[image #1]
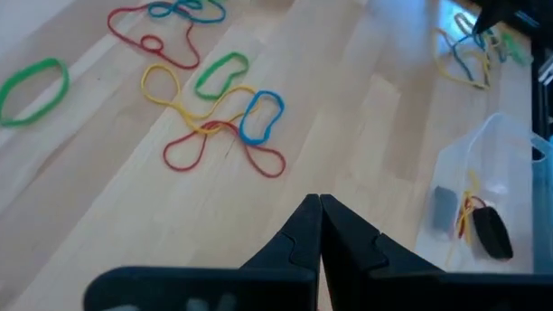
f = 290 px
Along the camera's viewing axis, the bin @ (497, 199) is 37 cm out.
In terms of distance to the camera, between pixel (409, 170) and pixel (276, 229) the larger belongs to pixel (409, 170).
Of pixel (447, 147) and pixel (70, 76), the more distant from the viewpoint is pixel (447, 147).
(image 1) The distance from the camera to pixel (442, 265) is 31 cm.
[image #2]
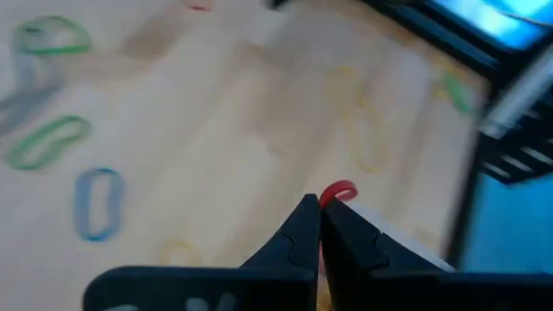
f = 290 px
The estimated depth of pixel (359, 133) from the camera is 39 cm.
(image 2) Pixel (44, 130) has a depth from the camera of 30 cm.
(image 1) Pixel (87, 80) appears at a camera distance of 28 cm.
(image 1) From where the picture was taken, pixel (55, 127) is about 25 cm away.
